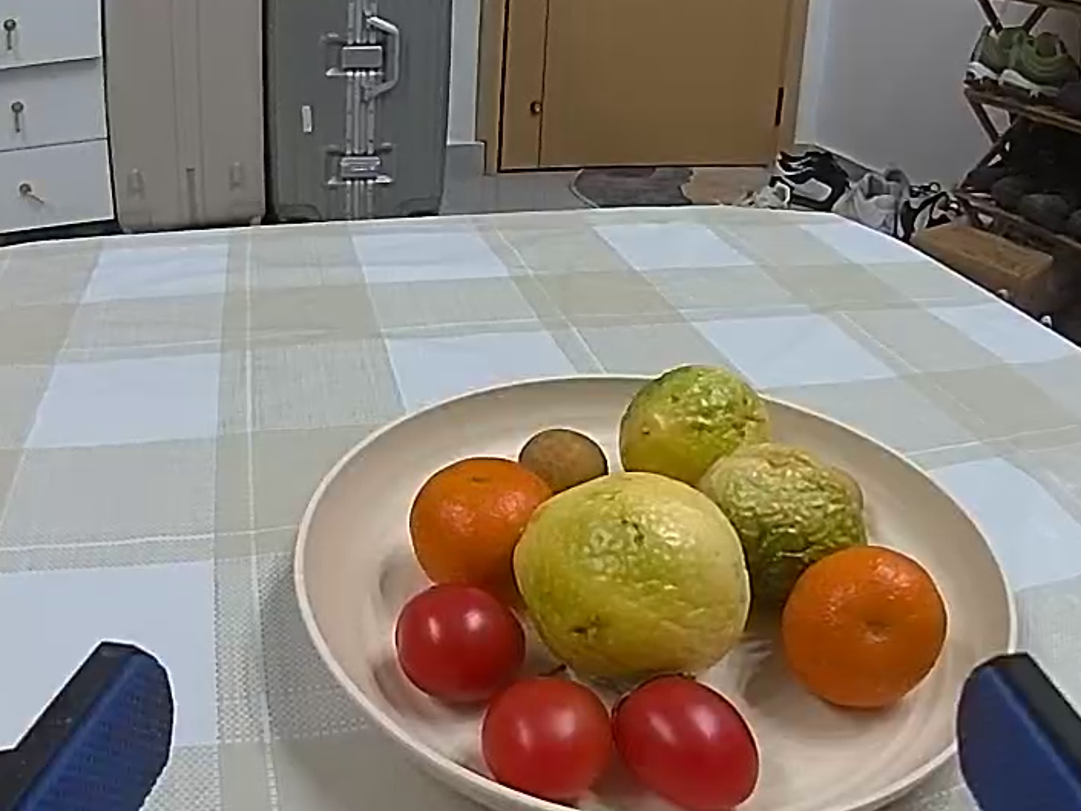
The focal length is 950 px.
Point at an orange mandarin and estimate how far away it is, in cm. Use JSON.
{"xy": [476, 518], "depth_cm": 28.4}
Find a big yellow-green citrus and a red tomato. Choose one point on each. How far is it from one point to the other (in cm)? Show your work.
Big yellow-green citrus: pixel (634, 577), depth ≈ 24.2 cm
Red tomato: pixel (460, 641), depth ≈ 25.1 cm
Difference across the image ≈ 5.1 cm
Depth difference = 25.1 − 24.2 = 0.9 cm
Total distance = √(difference across the image² + depth difference²) = √(5.1² + 0.9²) = 5.2 cm
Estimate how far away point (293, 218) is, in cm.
186.6
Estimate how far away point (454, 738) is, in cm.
24.7
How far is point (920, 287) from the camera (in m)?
0.63
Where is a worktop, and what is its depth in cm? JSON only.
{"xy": [5, 400], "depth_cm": 40.4}
